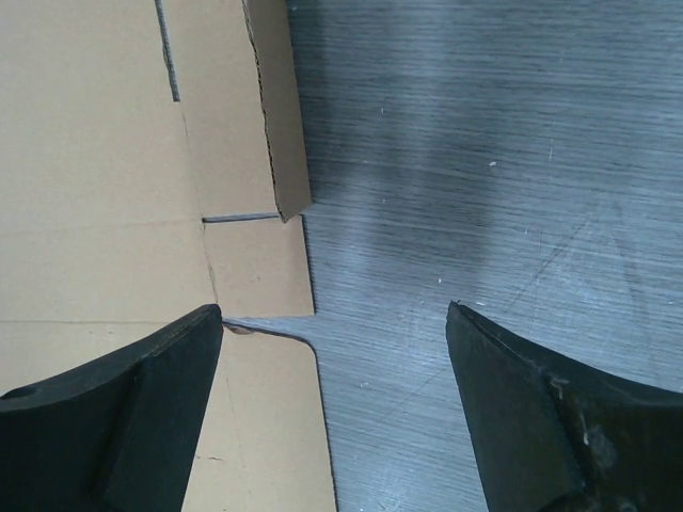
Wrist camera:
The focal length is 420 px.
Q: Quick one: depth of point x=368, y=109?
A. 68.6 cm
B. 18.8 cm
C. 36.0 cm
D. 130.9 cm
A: B
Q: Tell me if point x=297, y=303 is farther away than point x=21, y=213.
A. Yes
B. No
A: B
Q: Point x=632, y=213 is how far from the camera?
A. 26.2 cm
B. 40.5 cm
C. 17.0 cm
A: C
